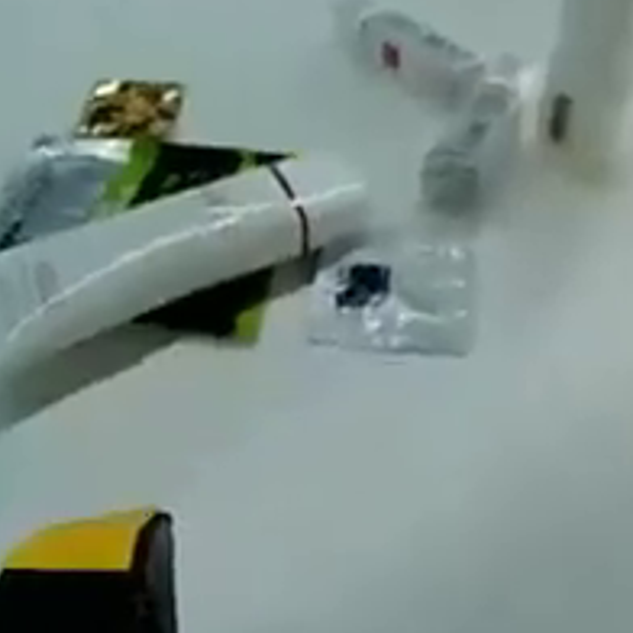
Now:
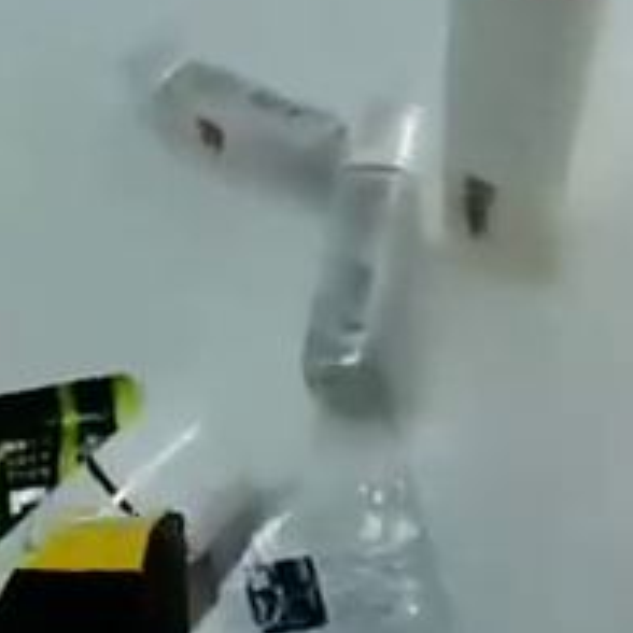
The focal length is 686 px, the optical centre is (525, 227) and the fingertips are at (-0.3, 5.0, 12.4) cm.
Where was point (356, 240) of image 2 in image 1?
[479, 114]
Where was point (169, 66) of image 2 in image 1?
[366, 11]
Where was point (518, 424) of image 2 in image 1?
[557, 246]
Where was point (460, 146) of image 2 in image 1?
[556, 79]
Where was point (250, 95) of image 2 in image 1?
[424, 36]
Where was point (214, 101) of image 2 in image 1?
[398, 34]
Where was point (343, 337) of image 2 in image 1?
[458, 149]
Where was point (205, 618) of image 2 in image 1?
[301, 287]
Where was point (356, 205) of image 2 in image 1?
[482, 102]
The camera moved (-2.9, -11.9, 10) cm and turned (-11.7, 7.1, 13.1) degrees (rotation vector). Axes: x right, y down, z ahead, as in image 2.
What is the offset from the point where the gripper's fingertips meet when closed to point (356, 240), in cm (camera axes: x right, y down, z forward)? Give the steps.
Same point in image 1: (479, 114)
Lens distortion: small
Without the rotation = (479, 114) rotated by (11.7, -7.1, -13.1) degrees = (345, -15)
Disparity in y = -15 - 240 = -255 px
Pixels from centre = -15 - 227 = -242 px
Depth = (focal length × move down - pixels from centre × move ahead) / disparity = (686 × (-11.9) - (-242) × 10) / (-255) = (-8163.4 - (-2420)) / (-255) = -5743.4 / (-255) = 22.5 cm
Right of the camera ≈ -5.7 cm
Down from the camera ≈ 0.4 cm
From the fingertips = (right, down, depth) - fingertips = (-5.7, 0.4, 22.5) - (-0.3, 5.0, 12.4) = (-5.4, -4.6, 10.1) cm
Would the fingertips close on that exact spot? no
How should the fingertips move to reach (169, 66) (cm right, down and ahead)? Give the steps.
Same point in image 1: (366, 11)
Lens distortion: large, but it mostly cancels out here
Without the rotation = (366, 11) rotated by (11.7, -7.1, -13.1) degrees = (186, -109)
Disparity in y = -109 - 66 = -175 px
Pixels from centre = -109 - 227 = -336 px
Depth = (focal length × move down - pixels from centre × move ahead) / disparity = (686 × (-11.9) - (-336) × 10) / (-175) = (-8163.4 - (-3360)) / (-175) = -4803.4 / (-175) = 27.4 cm
Right of the camera ≈ -16.1 cm
Down from the camera ≈ -7.3 cm
From the fingertips = (right, down, depth) - fingertips = (-16.1, -7.3, 27.4) - (-0.3, 5.0, 12.4) = (-15.8, -12.3, 15.0) cm
Would the fingertips close on that exact spot? no
